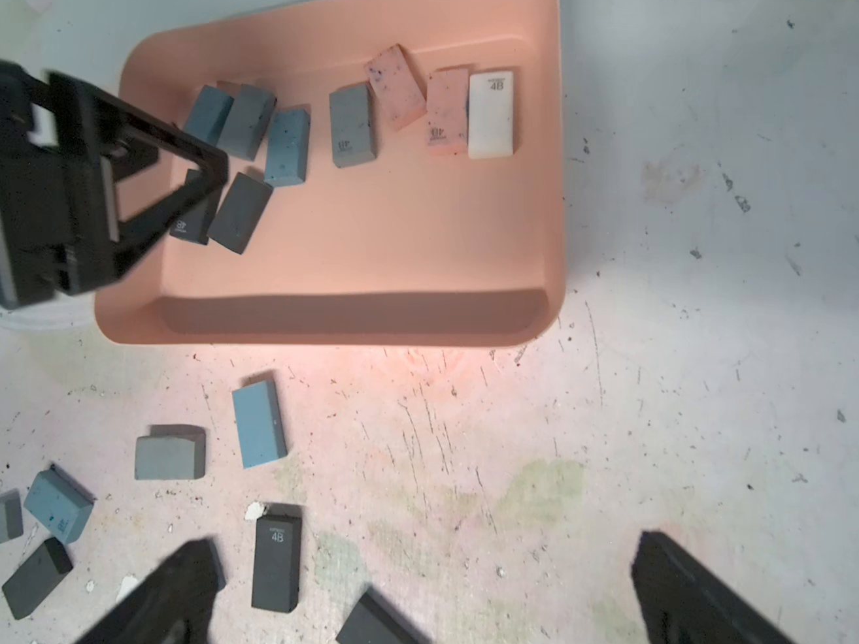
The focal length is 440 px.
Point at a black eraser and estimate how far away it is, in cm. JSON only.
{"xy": [279, 530], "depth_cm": 25.1}
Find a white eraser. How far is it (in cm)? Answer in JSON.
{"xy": [493, 83], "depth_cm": 25.6}
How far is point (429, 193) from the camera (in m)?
0.27
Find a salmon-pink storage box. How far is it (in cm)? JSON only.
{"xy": [410, 249], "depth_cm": 26.5}
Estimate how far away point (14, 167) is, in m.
0.12
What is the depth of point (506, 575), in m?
0.23
